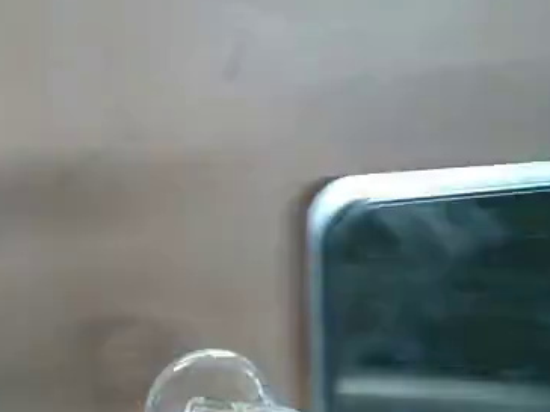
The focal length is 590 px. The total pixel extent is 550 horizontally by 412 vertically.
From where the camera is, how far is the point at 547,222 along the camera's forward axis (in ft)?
0.825

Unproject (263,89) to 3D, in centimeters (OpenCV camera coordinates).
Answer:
(-0.6, -4.9, 25.6)

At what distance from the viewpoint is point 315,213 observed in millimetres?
250

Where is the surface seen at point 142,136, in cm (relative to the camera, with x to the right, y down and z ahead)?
(-5.7, -3.0, 25.2)

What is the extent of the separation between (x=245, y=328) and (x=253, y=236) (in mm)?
45

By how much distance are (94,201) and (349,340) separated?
0.127m

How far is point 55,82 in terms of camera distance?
243mm

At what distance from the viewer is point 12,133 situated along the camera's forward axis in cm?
24.4

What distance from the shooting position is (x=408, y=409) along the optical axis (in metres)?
0.262

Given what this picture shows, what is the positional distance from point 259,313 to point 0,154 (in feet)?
0.446

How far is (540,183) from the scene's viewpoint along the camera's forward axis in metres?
0.251

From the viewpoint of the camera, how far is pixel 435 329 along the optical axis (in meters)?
0.255

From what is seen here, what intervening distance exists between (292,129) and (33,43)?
114 millimetres

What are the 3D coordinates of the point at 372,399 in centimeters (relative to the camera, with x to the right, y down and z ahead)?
(4.3, 8.6, 25.9)

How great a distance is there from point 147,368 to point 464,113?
0.603 ft

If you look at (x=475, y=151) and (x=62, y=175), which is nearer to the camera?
(x=62, y=175)

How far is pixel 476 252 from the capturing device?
0.821 feet

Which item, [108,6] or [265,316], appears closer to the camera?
[108,6]

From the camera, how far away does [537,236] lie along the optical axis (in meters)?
0.252

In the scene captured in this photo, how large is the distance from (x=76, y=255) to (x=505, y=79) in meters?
0.202
